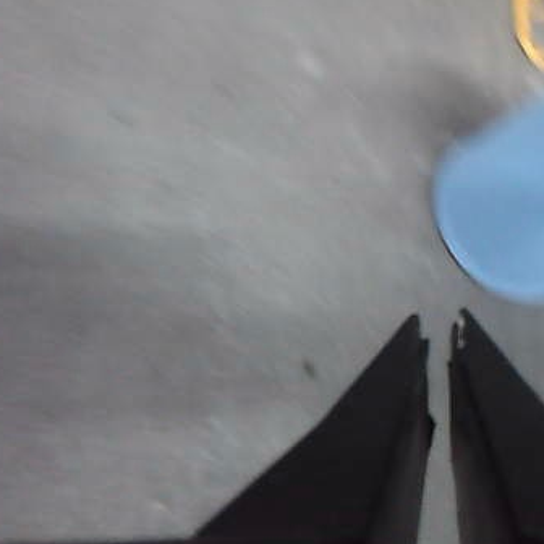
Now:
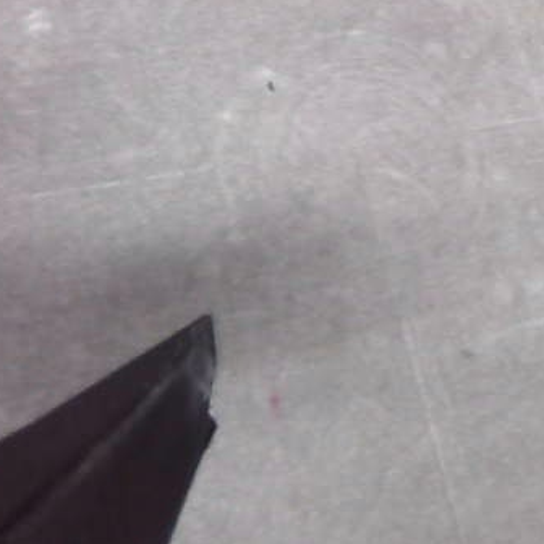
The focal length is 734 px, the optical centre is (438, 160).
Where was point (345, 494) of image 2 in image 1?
hidden
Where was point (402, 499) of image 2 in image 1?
hidden
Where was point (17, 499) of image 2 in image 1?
on the gripper
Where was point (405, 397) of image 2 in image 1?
hidden
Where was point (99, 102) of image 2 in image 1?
[353, 146]
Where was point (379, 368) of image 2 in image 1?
hidden
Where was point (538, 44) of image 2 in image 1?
out of view
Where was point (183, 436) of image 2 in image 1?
on the gripper
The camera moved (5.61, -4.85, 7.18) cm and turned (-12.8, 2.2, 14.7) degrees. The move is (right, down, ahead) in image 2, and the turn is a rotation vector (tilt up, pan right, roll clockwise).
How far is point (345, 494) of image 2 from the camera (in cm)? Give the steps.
Match in image 1: hidden, so can't triangulate
Estimated depth ≈ 24.1 cm
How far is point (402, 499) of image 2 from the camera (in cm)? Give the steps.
Match in image 1: hidden, so can't triangulate
Estimated depth ≈ 24.7 cm
